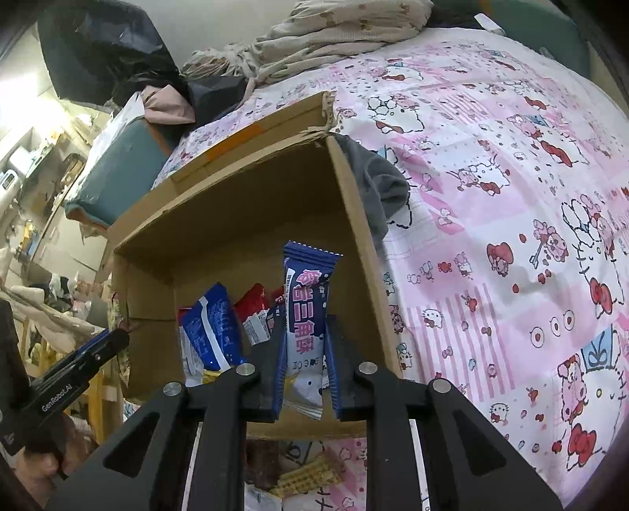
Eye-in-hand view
Pixel (222,310) is at a depth of 0.236 meters.
Along the optical axis, pixel (290,447) lies beyond pixel (508,316) by 0.039 meters.
Relative to the camera, pixel (186,326) is deeper than pixel (256,369) by 0.173 meters.
Of the two, pixel (479,149) and pixel (282,331), the one nearest the camera is pixel (282,331).
